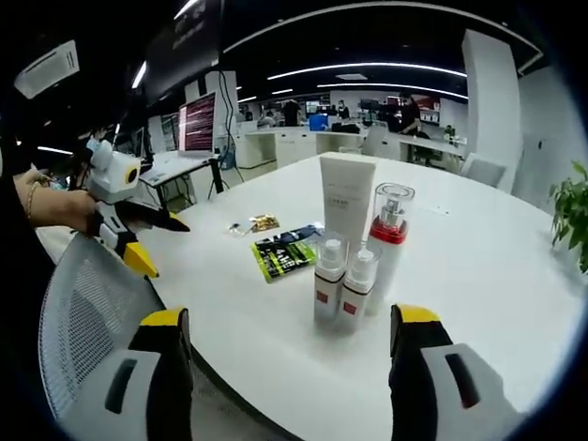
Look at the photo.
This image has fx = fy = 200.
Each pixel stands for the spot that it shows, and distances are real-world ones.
The direct distance between the point at (352, 167) and the point at (431, 281) works out to 24.3 cm.
The direct distance between the point at (371, 69) and the point at (398, 209) works out to 572.2 cm.
The direct distance between the point at (434, 328) and the point at (286, 312) works out to 21.8 cm.
From the lens, the point at (238, 215) is about 52.3 cm away.
